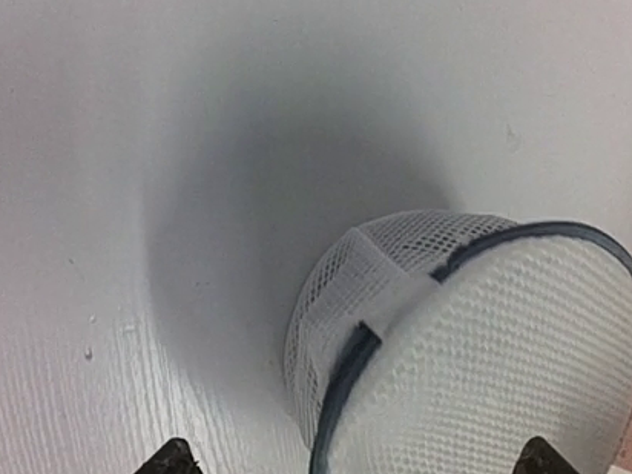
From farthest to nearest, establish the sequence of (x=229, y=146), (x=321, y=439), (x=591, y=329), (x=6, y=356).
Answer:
1. (x=229, y=146)
2. (x=6, y=356)
3. (x=591, y=329)
4. (x=321, y=439)

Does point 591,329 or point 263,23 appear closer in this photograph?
point 591,329

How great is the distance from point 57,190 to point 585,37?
1.392 feet

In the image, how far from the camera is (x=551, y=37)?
37.0 cm

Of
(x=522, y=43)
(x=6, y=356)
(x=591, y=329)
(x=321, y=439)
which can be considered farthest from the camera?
(x=522, y=43)

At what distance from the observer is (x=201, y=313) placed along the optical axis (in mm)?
247

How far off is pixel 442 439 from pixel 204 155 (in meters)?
0.16

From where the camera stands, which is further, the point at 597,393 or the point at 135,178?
the point at 135,178

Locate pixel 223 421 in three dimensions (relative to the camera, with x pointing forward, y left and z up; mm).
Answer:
(254, 48, -93)

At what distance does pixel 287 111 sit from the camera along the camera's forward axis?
26.3 cm

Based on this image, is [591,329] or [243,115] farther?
[243,115]

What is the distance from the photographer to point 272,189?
0.26 metres

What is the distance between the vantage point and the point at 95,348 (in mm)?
223

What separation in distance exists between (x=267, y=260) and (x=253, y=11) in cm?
12.7

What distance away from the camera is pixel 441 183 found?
0.31 metres

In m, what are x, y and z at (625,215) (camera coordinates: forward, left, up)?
(0.431, -0.288, 0.017)

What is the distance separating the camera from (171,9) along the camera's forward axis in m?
0.23

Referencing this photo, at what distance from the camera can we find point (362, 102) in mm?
285

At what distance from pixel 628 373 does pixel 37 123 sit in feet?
0.90

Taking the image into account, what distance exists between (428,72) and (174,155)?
165 millimetres

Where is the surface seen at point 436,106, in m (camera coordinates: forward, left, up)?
(0.311, -0.074, 0.080)

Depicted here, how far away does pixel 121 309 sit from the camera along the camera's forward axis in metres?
0.23

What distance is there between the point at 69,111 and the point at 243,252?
106 mm
